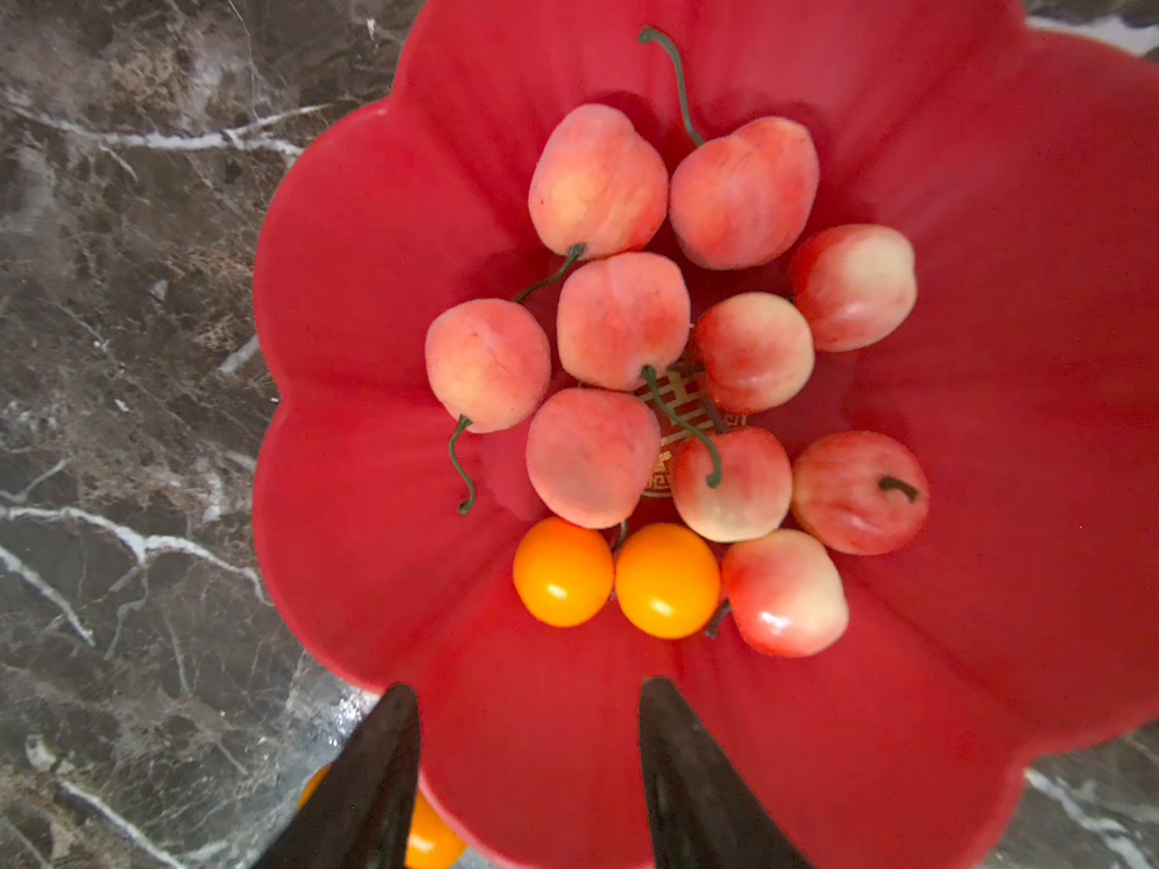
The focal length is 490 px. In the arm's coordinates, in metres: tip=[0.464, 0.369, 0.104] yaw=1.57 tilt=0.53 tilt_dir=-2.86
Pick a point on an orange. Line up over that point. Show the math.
Orange: pixel (562, 565)
Going straight down, the gripper lands at: (562, 613)
Error right in the image: about 0.001 m
Error up in the image: about 0.014 m
Image right, in the arm's axes = (cos(yaw), sin(yaw)) = (cos(1.57), sin(1.57)) = (0.001, 1.000)
Image up, in the arm's axes = (-sin(yaw), cos(yaw)) = (-1.000, 0.001)
Move = error right * image right + error up * image up = 0.001 * (0.001, 1.000) + 0.014 * (-1.000, 0.001) = (-0.014, 0.001) m
Goal = tip + move = (0.464, 0.369) + (-0.014, 0.001) = (0.450, 0.370) m
Length of the move = sqrt((-0.014)^2 + 0.001^2) = 0.014 m
Lined up before the move (within 0.02 m)? 0.014 < 0.02, so yes
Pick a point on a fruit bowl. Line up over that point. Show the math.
Fruit bowl: pixel (1002, 140)
Going straight down, the gripper lands at: (562, 613)
Error right in the image: about 0.118 m
Error up in the image: about 0.125 m
Image right, in the arm's axes = (cos(yaw), sin(yaw)) = (cos(1.57), sin(1.57)) = (0.001, 1.000)
Image up, in the arm's axes = (-sin(yaw), cos(yaw)) = (-1.000, 0.001)
Move = error right * image right + error up * image up = 0.118 * (0.001, 1.000) + 0.125 * (-1.000, 0.001) = (-0.125, 0.118) m
Goal = tip + move = (0.464, 0.369) + (-0.125, 0.118) = (0.339, 0.487) m
Length of the move = sqrt((-0.125)^2 + 0.118^2) = 0.172 m
Lined up before the move (within 0.02 m)? 0.172 >= 0.02, so no
